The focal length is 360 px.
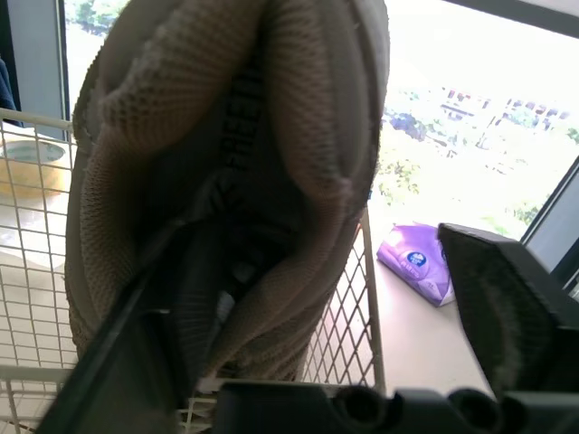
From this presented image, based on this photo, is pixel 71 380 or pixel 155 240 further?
pixel 155 240

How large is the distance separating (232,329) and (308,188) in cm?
4.2

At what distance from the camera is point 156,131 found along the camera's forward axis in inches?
2.52

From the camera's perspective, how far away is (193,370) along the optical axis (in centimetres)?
6.9

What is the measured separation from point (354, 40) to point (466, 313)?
6.5 cm

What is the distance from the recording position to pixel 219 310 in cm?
8.4

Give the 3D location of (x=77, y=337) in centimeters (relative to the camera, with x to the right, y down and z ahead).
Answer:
(-6.6, 3.8, 10.8)

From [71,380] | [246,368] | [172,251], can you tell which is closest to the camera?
[71,380]

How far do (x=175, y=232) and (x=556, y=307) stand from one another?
76 millimetres

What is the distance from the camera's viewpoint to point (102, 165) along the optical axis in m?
0.064

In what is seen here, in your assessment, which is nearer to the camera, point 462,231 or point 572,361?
point 572,361

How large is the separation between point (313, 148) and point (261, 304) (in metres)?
0.039

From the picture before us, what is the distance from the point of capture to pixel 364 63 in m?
0.064

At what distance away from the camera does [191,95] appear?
63 millimetres

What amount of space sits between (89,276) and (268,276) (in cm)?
3.8

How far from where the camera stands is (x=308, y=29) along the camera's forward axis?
58 mm

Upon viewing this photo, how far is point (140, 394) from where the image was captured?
0.060 meters

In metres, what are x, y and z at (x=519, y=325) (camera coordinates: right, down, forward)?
(0.043, 0.021, 0.064)

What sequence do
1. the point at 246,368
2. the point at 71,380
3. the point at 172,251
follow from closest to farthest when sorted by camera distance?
the point at 71,380
the point at 172,251
the point at 246,368

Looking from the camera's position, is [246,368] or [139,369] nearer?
[139,369]

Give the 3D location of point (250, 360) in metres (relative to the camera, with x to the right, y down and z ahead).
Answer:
(-0.012, 0.044, 0.107)

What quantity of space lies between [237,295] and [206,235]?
0.019 metres

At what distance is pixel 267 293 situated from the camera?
0.261 feet
